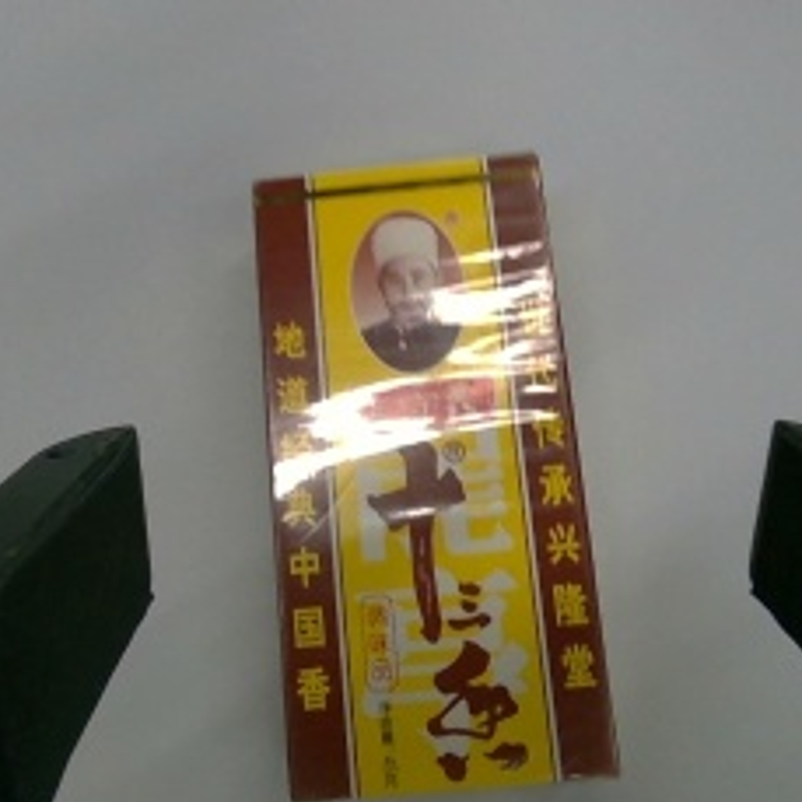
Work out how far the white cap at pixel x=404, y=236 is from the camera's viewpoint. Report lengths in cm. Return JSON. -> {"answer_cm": 15.2}
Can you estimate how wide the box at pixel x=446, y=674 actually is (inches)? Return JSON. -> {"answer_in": 2.3}
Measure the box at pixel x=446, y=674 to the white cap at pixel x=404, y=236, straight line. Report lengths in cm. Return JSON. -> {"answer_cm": 8.4}
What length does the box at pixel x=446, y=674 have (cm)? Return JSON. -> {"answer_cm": 11.8}
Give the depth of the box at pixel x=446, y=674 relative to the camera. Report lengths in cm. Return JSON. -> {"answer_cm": 13.6}
